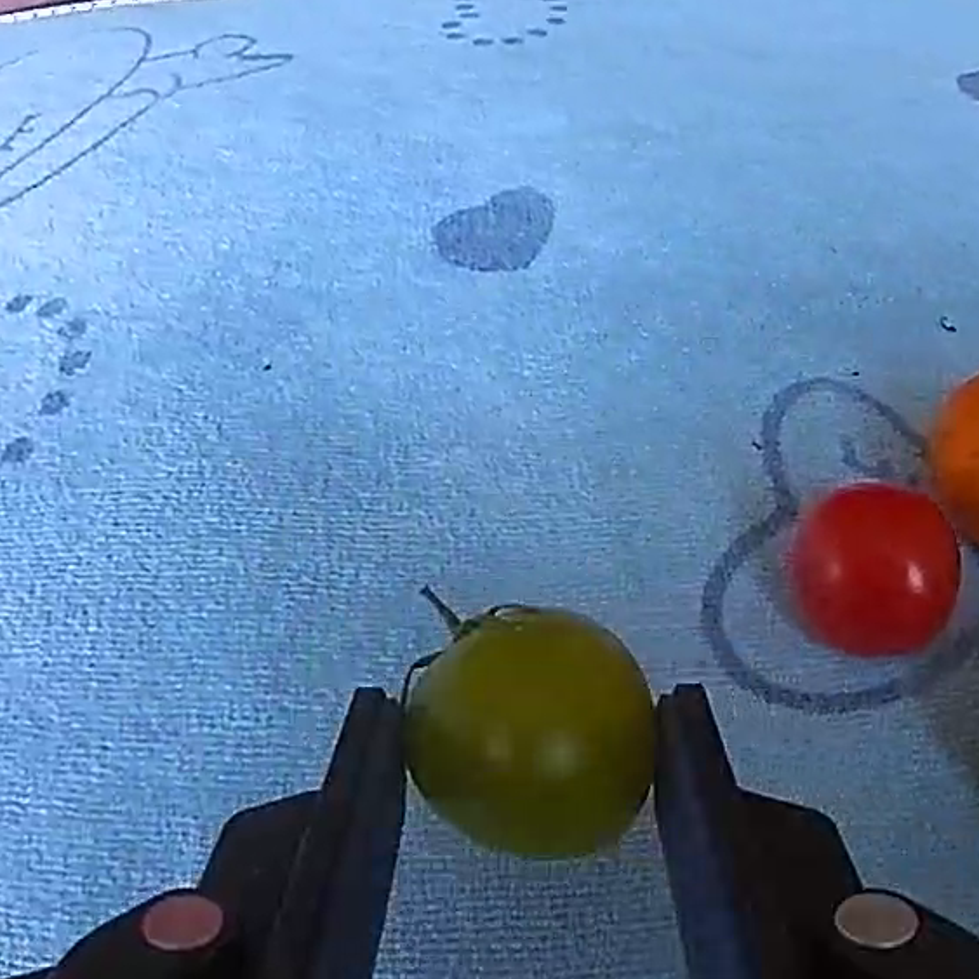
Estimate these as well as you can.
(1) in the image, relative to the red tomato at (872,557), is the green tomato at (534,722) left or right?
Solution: left
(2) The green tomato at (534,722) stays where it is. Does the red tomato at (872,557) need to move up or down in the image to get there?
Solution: down
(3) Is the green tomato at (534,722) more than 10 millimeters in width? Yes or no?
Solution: yes
